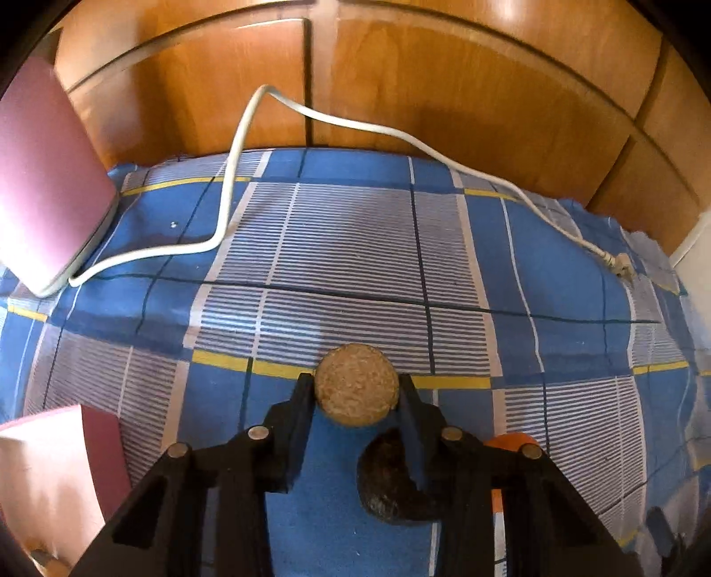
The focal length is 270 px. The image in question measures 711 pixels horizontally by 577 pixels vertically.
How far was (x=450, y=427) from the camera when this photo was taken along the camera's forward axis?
2.95 inches

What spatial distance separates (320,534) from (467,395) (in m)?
0.10

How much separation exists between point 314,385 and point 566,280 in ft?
0.67

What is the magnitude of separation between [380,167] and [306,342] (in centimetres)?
16.7

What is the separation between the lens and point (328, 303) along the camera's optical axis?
0.496ft

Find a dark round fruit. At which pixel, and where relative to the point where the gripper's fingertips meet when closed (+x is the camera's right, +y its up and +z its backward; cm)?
[387, 484], offset (1.3, -2.9, 4.6)

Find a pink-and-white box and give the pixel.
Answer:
[45, 466]

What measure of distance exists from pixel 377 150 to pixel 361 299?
174 millimetres

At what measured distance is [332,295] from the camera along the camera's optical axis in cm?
15.4

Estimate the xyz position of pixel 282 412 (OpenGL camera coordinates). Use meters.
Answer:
(-0.024, -0.035, -0.085)

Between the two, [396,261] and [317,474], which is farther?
[396,261]

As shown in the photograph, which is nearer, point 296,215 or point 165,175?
point 296,215

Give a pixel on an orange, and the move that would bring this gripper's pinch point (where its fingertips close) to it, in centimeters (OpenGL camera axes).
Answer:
(511,440), offset (6.9, -2.3, 3.6)

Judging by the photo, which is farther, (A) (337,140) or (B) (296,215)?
(A) (337,140)

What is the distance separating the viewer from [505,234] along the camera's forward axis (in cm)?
18.6

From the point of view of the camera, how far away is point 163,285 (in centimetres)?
14.3

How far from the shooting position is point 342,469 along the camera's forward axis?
0.357 feet

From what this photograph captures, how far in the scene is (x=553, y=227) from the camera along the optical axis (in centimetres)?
18.3

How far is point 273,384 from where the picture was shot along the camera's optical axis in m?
0.12

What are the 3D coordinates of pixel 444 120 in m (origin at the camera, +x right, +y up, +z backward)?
(0.090, 0.187, -0.212)
